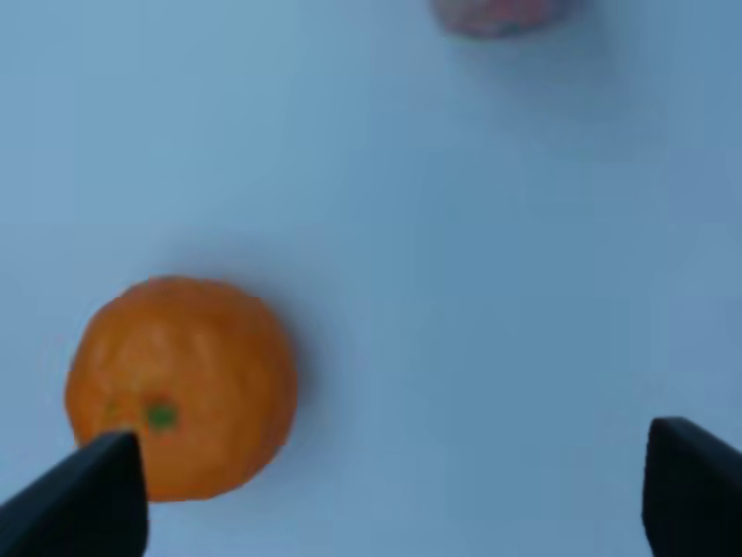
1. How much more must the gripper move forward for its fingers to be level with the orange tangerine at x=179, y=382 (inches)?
The orange tangerine at x=179, y=382: 2.8 inches.
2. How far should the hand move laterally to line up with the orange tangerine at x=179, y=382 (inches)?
For the orange tangerine at x=179, y=382: 2.2 inches to the left.
